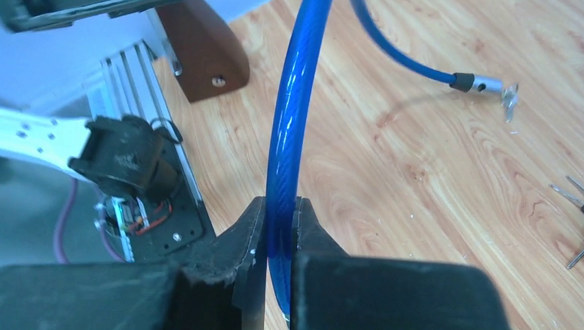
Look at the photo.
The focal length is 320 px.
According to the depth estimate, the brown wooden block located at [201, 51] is 43.7 cm from the camera.
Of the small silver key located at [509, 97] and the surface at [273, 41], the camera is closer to the small silver key located at [509, 97].
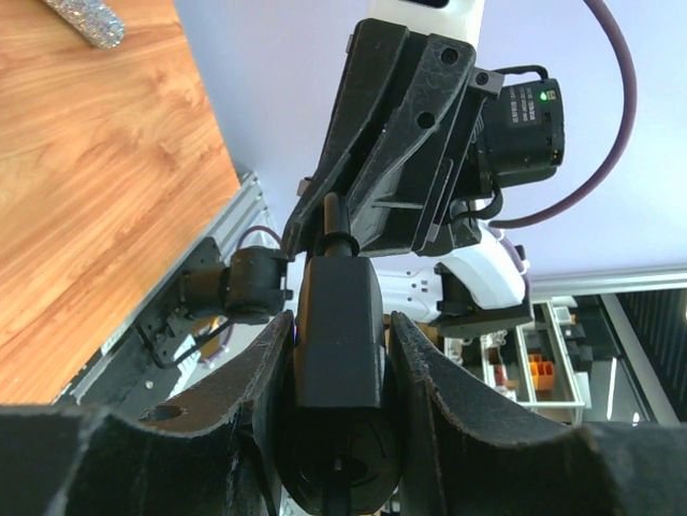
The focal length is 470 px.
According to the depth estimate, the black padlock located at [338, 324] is 10.7 cm from the camera.
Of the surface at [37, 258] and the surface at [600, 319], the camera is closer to the surface at [37, 258].
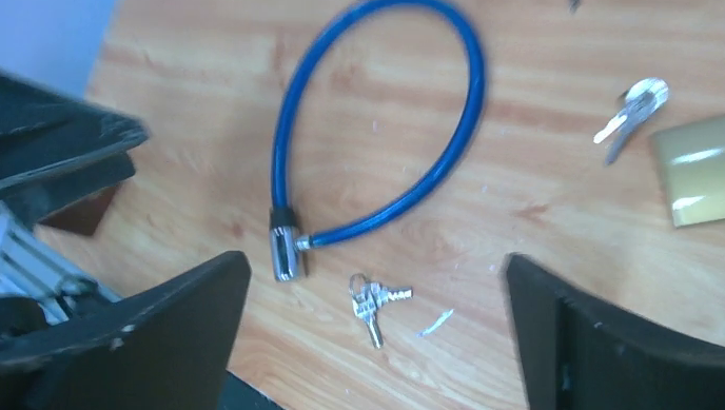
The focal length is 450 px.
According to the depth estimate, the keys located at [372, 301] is 33.2 cm from the camera.
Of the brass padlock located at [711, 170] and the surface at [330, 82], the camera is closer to the brass padlock located at [711, 170].
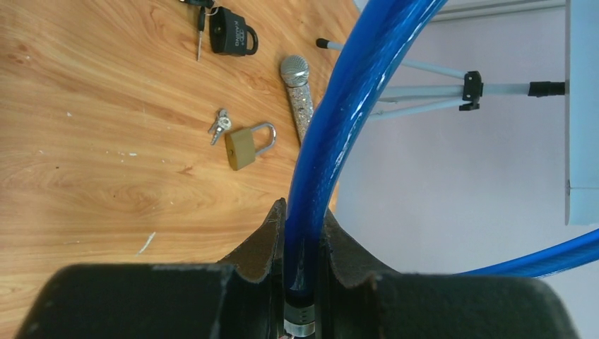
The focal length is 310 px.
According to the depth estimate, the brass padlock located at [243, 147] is 46.2 cm from the camera.
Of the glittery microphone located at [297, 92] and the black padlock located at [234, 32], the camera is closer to the black padlock.
